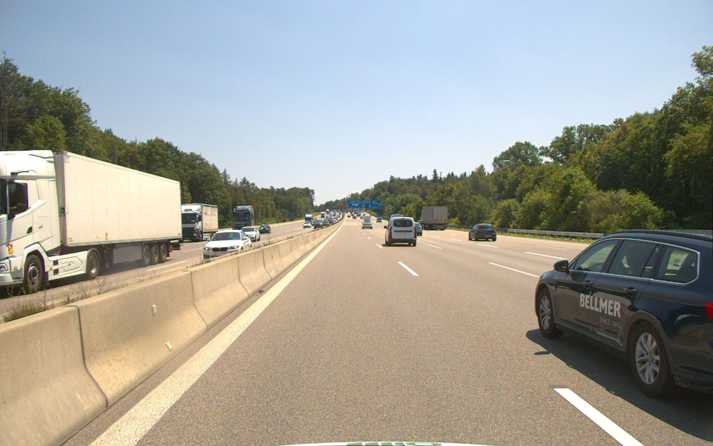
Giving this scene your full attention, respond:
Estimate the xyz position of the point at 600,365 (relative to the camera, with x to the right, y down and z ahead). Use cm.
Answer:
(257, 151, 648)

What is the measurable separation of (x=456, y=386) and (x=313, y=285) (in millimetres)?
8984

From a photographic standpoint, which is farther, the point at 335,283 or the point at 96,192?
the point at 96,192

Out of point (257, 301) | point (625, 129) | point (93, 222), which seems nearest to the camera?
point (257, 301)

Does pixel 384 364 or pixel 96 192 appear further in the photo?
pixel 96 192

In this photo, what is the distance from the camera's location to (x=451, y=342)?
7781 millimetres

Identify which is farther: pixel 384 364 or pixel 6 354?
pixel 384 364

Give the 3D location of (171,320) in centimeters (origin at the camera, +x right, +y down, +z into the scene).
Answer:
(-227, 114, 711)

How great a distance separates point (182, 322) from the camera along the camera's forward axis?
24.5ft

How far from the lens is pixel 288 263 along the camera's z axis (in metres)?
19.8

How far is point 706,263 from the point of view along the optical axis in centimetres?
504

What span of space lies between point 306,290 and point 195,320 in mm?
5395

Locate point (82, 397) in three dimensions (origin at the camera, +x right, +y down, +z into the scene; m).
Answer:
(-2.12, 1.28, 4.54)

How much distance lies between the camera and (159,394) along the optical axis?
5.31 metres

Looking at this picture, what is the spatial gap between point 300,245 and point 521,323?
61.6 feet

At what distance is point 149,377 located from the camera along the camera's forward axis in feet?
19.1

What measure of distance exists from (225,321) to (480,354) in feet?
13.1

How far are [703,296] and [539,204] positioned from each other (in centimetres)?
7719

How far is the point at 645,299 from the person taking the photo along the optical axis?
5.55 metres

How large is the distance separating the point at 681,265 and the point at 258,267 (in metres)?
10.5

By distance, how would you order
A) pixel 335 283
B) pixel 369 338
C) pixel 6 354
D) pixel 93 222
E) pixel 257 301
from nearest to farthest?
pixel 6 354, pixel 369 338, pixel 257 301, pixel 335 283, pixel 93 222

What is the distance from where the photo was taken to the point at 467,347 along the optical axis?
738cm

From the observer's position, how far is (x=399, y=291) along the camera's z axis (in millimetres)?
13177
